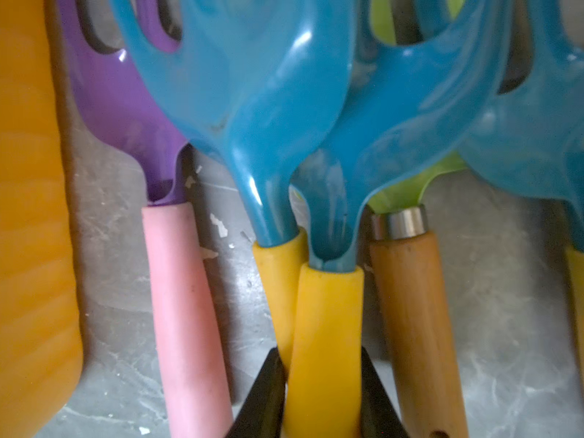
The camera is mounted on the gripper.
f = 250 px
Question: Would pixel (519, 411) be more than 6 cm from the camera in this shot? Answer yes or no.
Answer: yes

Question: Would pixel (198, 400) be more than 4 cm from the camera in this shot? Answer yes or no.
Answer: yes

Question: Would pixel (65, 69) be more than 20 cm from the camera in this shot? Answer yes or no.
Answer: no

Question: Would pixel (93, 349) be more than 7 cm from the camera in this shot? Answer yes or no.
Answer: yes

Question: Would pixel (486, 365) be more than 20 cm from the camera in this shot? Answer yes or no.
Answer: no

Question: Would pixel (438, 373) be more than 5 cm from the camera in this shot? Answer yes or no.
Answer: yes

